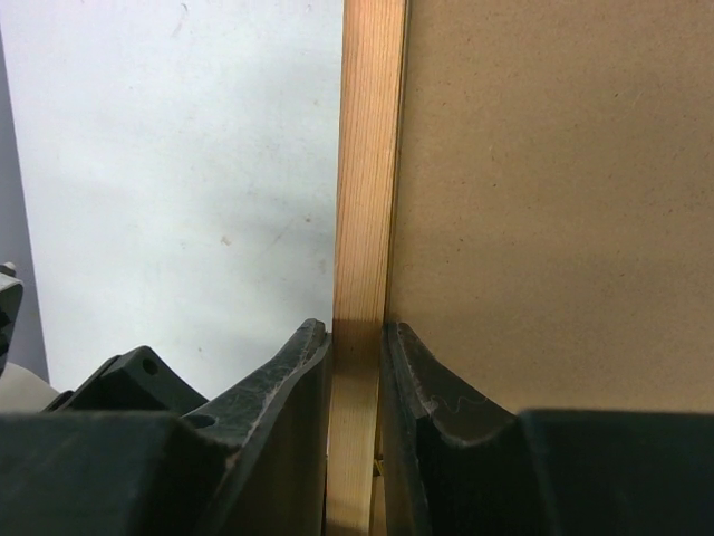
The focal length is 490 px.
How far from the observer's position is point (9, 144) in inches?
17.72

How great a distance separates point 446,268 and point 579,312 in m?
0.043

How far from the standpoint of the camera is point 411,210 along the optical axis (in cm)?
13.7

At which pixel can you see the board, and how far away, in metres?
(621, 201), 0.133 metres

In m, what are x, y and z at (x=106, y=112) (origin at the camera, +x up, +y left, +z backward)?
(0.117, 0.187, -0.363)

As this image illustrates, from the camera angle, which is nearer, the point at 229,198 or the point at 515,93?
the point at 515,93

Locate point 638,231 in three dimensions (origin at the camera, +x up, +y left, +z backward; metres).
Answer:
(0.010, -0.080, -0.135)

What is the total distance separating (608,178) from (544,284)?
34 millimetres

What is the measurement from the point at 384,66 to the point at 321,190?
186 mm

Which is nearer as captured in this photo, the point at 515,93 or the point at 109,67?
the point at 515,93

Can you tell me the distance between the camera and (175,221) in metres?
0.361

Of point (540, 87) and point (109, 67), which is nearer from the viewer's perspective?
point (540, 87)

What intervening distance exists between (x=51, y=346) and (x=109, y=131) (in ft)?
0.780

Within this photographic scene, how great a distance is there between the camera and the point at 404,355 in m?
0.107

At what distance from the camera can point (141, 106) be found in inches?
13.65

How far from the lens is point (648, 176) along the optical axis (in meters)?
0.130

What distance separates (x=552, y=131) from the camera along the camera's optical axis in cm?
12.7

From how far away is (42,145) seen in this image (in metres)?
0.403
